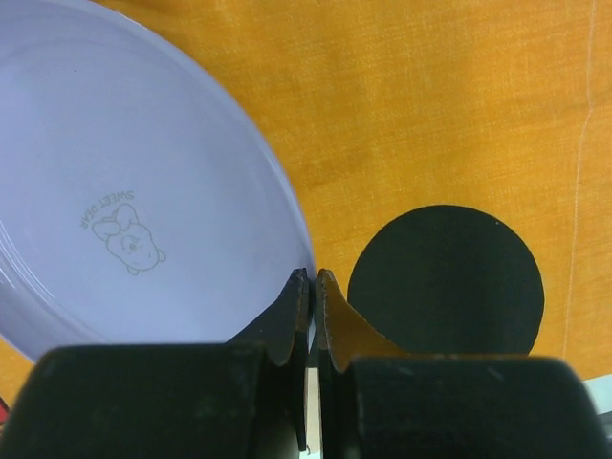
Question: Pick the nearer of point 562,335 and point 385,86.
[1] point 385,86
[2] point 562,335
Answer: 1

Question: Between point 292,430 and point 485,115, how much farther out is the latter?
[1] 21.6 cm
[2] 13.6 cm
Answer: 2

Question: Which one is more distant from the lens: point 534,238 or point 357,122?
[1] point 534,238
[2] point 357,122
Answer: 1

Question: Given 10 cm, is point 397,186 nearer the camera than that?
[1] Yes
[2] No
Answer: 2

